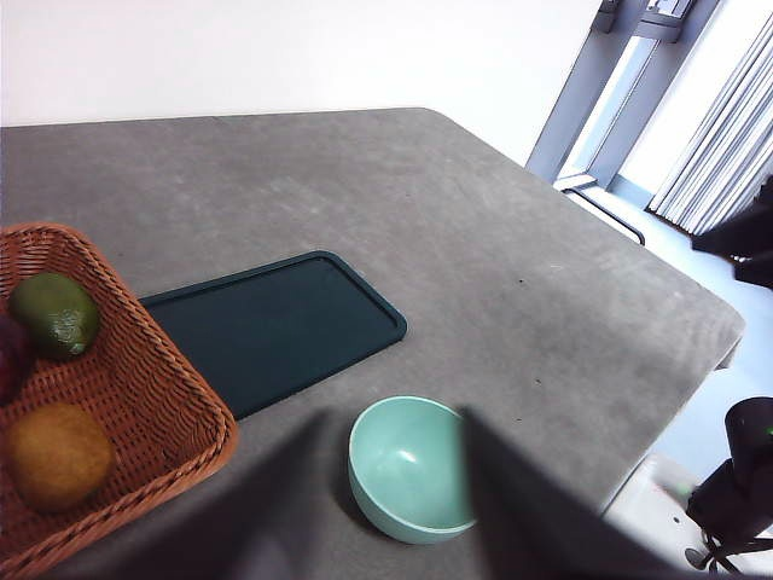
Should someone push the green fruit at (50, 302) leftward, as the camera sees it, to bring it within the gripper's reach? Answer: No
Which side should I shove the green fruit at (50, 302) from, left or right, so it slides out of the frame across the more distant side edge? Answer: Left
